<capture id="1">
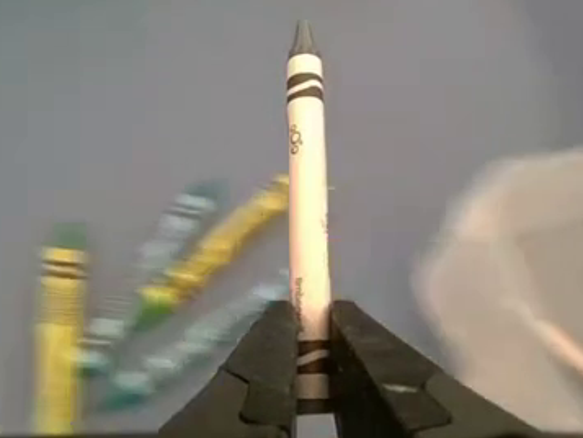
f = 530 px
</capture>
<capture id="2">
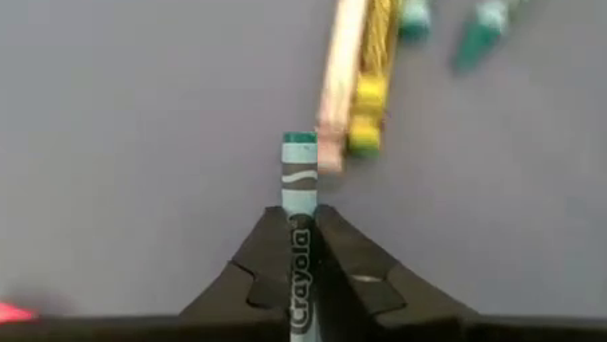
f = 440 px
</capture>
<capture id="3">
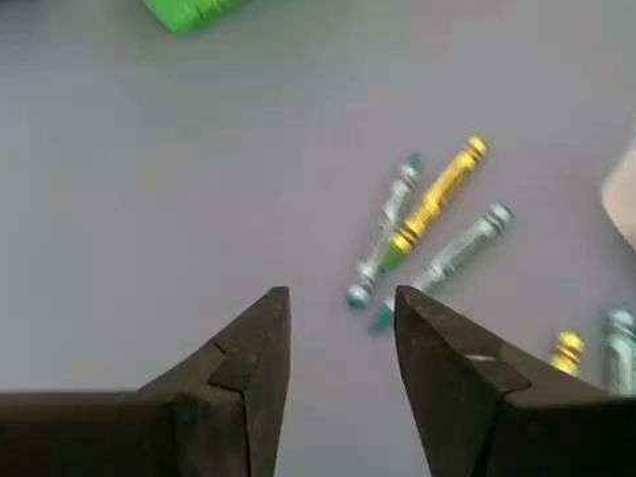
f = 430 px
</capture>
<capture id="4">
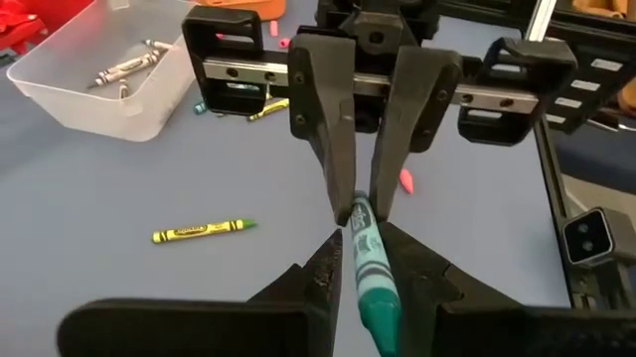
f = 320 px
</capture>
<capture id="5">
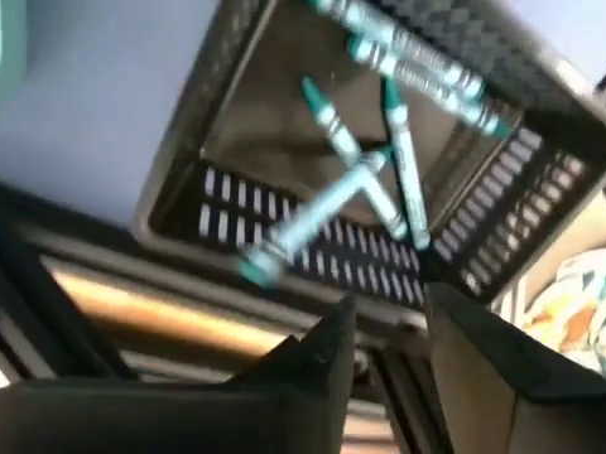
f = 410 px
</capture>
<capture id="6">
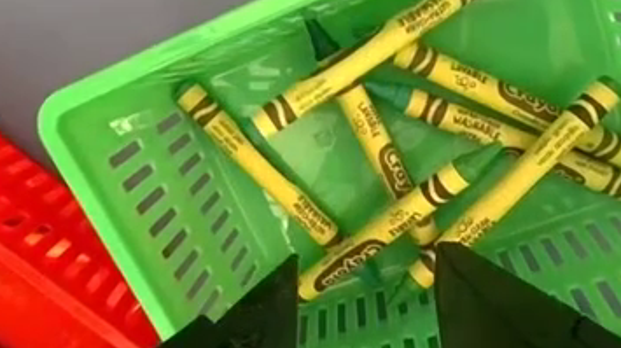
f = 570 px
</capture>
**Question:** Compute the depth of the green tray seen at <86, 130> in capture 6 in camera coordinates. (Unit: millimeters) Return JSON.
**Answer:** {"estimate_mm": 135}

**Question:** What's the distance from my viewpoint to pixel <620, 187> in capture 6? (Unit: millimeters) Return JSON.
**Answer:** {"estimate_mm": 170}

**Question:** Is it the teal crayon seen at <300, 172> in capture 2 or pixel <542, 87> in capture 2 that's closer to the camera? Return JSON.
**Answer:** {"estimate": "teal crayon seen at <300, 172> in capture 2"}

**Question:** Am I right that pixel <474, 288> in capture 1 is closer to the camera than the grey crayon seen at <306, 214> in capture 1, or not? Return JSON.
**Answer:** {"estimate": false}

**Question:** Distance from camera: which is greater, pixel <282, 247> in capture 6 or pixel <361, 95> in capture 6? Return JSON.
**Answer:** {"estimate": "pixel <282, 247> in capture 6"}

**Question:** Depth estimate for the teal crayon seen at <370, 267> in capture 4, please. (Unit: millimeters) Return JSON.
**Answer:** {"estimate_mm": 81}

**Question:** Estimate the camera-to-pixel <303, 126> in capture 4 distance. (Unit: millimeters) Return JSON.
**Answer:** {"estimate_mm": 168}

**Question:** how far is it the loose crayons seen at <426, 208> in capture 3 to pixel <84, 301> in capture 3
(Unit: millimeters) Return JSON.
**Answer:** {"estimate_mm": 180}

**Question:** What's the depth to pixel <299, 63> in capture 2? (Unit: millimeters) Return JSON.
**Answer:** {"estimate_mm": 130}

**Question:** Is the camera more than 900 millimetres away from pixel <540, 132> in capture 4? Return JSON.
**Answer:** {"estimate": false}

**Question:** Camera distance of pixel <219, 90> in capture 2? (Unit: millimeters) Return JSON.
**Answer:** {"estimate_mm": 131}

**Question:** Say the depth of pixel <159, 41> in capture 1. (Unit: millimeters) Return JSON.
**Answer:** {"estimate_mm": 252}

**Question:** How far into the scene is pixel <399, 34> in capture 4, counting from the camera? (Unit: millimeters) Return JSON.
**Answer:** {"estimate_mm": 149}

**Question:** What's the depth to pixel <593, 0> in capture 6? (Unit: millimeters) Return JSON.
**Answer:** {"estimate_mm": 159}

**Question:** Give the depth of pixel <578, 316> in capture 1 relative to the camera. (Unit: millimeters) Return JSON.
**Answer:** {"estimate_mm": 232}

